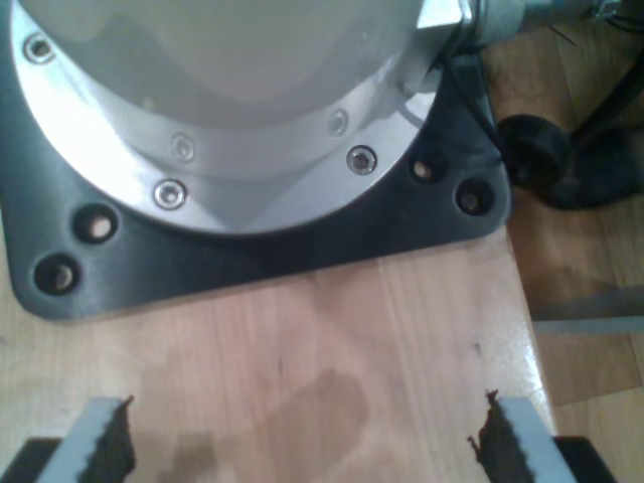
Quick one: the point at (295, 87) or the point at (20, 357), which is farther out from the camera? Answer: point at (20, 357)
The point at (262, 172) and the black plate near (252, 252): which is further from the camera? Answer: black plate near (252, 252)
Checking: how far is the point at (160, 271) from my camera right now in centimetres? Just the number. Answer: 17.6
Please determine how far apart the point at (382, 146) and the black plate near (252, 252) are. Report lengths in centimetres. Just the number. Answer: 4.4
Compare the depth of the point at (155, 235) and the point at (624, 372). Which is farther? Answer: point at (624, 372)
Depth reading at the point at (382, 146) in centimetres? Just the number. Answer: 15.3
